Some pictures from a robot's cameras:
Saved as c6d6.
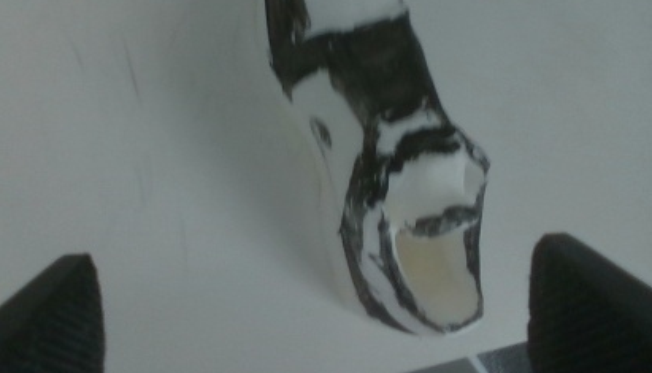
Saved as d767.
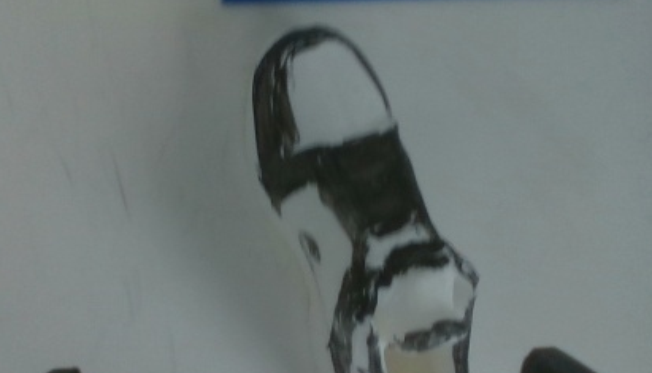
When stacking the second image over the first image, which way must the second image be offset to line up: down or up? up
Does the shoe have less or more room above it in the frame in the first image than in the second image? less
